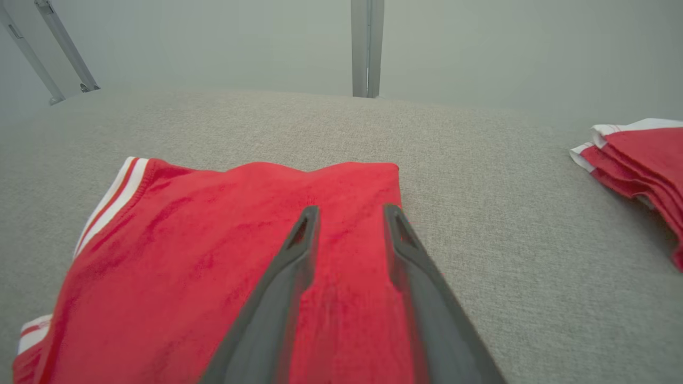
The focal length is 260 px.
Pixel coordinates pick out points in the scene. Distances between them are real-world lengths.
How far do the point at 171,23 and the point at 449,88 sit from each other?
2.362 feet

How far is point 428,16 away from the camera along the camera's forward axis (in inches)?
20.75

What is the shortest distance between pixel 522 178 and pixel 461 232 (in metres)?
0.10

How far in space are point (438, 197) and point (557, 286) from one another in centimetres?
9.8

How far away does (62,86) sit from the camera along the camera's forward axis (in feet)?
2.87

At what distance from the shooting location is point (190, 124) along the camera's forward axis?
0.34 m

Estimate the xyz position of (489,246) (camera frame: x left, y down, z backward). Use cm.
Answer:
(-10.5, 3.9, -18.4)

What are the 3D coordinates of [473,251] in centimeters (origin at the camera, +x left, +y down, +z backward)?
(-9.3, 4.2, -18.2)

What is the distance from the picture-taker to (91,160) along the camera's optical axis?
0.30m

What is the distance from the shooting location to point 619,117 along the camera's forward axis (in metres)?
0.56

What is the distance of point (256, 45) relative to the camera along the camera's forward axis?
645 mm

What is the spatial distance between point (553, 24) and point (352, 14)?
39.3 cm

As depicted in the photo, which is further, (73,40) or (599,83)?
(73,40)

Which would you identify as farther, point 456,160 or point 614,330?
point 456,160

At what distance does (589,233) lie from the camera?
19.0 centimetres

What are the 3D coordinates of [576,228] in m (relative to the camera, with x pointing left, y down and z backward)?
(-0.180, 0.028, -0.194)

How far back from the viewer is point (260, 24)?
60.9cm

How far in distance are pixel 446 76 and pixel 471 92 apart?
0.07m

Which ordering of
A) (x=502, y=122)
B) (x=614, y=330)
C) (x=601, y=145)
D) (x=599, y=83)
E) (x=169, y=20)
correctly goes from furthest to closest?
(x=169, y=20) > (x=599, y=83) > (x=502, y=122) > (x=601, y=145) > (x=614, y=330)

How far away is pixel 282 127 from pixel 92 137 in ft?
0.84

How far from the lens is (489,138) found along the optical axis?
0.929 ft

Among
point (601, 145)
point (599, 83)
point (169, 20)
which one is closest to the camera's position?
point (601, 145)

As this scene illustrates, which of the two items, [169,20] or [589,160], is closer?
[589,160]
